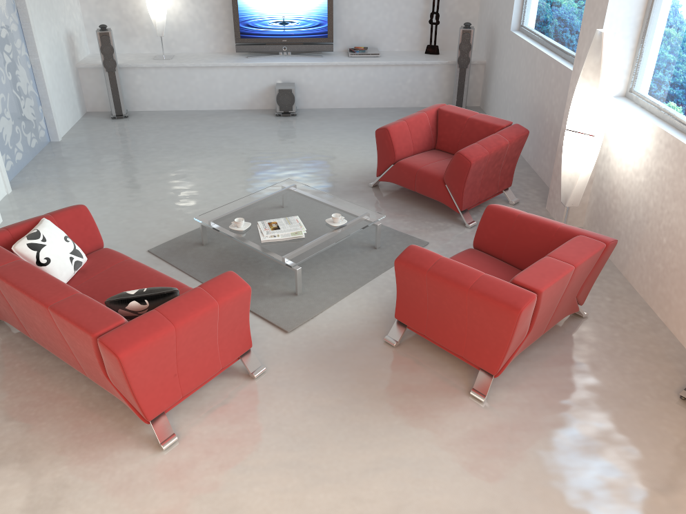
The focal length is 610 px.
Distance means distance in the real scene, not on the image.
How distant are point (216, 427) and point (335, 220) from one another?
205 centimetres

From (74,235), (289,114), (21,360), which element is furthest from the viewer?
(289,114)

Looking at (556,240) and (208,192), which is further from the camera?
(208,192)

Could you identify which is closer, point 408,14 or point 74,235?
point 74,235

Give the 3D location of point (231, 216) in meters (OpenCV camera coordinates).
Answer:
(-0.93, -0.34, 5.09)

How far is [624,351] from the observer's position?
406cm

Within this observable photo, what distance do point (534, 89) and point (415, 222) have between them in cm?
231

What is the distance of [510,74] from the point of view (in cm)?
742

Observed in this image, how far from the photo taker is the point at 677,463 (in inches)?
128

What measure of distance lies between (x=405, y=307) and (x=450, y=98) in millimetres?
5435

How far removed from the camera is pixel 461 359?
383 centimetres

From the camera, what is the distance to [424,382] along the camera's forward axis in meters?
3.80

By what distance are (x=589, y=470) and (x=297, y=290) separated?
7.56 ft

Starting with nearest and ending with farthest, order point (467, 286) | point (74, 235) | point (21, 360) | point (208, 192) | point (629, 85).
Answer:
point (467, 286) → point (21, 360) → point (74, 235) → point (629, 85) → point (208, 192)

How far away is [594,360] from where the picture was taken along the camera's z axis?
3979 millimetres

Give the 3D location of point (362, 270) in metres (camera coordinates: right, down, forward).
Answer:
(0.16, 0.11, 4.91)

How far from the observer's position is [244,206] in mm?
5255

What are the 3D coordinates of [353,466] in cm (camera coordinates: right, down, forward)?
(5, 111, 323)

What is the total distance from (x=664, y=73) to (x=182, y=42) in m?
6.45

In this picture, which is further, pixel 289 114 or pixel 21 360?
pixel 289 114

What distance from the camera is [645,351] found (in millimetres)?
4060

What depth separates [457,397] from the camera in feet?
12.1

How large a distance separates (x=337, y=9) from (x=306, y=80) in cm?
112
